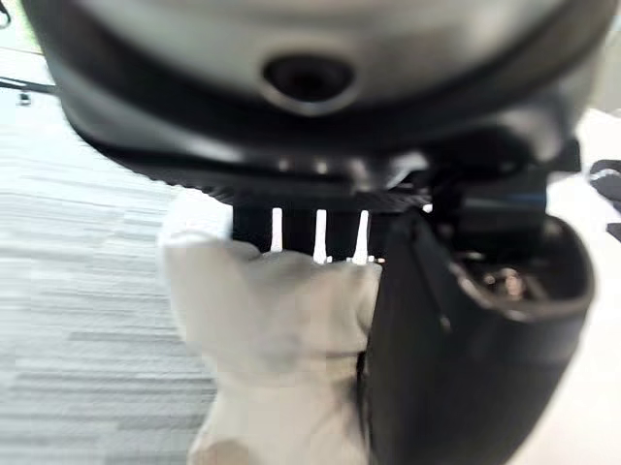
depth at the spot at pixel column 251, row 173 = 6.3 centimeters.
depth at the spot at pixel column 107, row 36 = 4.2 centimeters.
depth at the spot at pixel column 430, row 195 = 6.5 centimeters.
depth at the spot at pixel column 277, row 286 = 11.3 centimeters.
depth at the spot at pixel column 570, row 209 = 29.6 centimeters.
